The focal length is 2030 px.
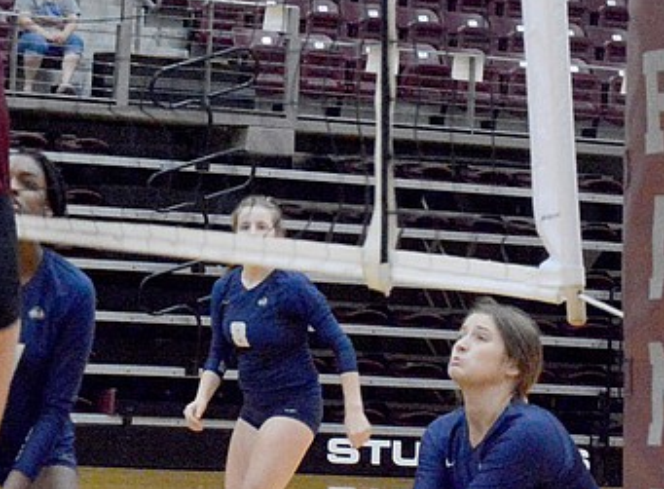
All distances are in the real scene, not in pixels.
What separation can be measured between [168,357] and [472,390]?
1028 cm

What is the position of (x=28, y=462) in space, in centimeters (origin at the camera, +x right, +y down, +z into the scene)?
(-74, 53, 498)

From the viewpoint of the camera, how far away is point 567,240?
391 cm

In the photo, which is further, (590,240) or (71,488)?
(590,240)

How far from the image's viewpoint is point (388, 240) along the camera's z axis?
4.11 m

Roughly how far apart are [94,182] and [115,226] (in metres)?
10.1

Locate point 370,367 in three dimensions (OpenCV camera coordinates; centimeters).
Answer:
(29, 92, 1540)

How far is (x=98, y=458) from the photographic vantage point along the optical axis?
47.2 ft

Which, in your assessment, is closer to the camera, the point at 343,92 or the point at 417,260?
the point at 417,260

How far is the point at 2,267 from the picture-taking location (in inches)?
137

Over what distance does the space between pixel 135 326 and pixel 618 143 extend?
14.1 feet

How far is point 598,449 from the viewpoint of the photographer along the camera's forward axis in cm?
1559

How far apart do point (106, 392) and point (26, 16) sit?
2.73 meters

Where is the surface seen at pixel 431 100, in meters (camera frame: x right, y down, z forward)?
(0.78, -1.14, 16.07)

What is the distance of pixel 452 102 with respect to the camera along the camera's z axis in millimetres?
15891

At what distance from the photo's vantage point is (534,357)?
499 centimetres

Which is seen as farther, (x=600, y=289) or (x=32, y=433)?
(x=600, y=289)

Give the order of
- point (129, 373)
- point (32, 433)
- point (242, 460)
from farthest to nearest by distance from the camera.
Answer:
1. point (129, 373)
2. point (242, 460)
3. point (32, 433)

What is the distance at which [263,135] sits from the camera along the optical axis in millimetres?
14881

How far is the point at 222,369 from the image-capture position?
8532mm

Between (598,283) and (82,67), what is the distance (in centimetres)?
430

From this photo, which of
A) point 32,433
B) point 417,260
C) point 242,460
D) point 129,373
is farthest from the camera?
point 129,373

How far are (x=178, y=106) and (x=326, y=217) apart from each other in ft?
4.49
